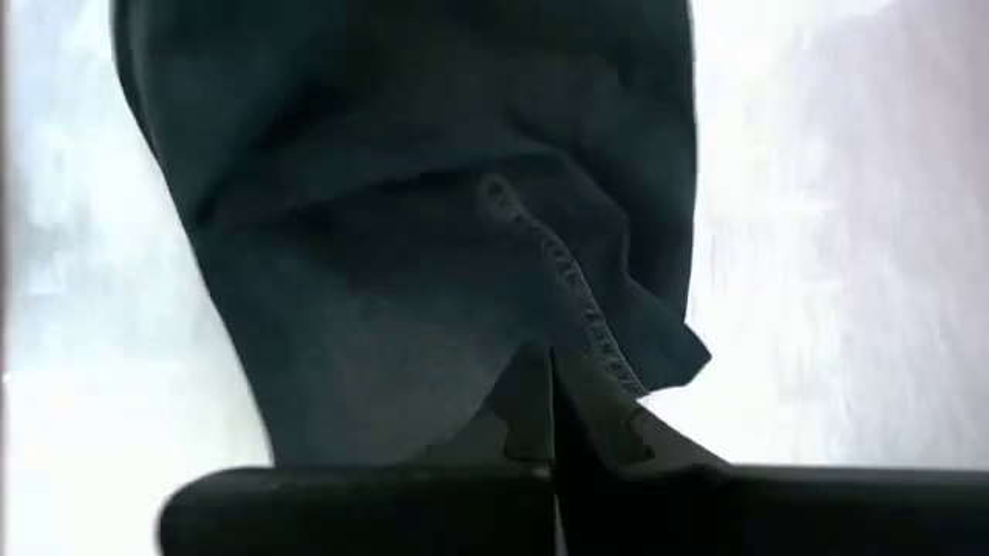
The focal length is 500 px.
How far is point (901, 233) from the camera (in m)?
0.33
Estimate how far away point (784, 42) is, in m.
0.34
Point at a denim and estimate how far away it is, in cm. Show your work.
Location: (424, 152)
Endpoints: (189, 235), (692, 207)
Apparent size = √((692 − 189)² + (235 − 207)²) = 504 px
Real size ≈ 27.9 cm
Depth = focal length × real size ÷ apparent size = 500 × 27.9 ÷ 504 = 27.7 cm
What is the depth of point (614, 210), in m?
0.29
